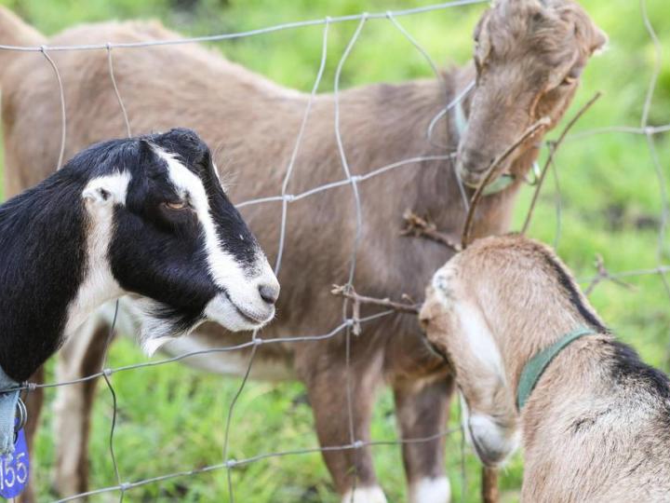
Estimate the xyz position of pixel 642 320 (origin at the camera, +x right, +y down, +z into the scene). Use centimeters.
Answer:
(149, 34, 532)

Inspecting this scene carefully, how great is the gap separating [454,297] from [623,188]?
3.49m

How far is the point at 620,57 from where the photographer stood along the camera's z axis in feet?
23.3

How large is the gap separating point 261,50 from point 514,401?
13.5 ft

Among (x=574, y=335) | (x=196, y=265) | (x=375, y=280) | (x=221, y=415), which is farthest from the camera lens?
(x=221, y=415)

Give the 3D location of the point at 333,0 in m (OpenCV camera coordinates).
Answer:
(-0.01, -1.61, 6.98)

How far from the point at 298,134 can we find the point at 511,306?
1158 mm

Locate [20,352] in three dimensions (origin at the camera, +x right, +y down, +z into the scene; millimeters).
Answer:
(-722, 231, 2462)

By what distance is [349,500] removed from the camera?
11.5ft

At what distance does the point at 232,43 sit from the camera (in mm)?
6685

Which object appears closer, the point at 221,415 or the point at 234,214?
the point at 234,214

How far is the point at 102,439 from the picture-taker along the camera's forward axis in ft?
14.3

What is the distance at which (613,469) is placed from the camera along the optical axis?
103 inches

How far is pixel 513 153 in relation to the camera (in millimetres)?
3180

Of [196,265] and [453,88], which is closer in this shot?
[196,265]

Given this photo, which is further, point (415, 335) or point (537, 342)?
point (415, 335)

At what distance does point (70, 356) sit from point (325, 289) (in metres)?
1.26

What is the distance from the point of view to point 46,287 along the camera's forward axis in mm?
2428

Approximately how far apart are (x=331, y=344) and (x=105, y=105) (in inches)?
47.7

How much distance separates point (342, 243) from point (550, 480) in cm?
114

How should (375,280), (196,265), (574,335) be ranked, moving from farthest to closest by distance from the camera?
(375,280) → (574,335) → (196,265)

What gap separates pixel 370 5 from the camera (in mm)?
7130

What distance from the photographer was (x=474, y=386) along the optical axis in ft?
9.77
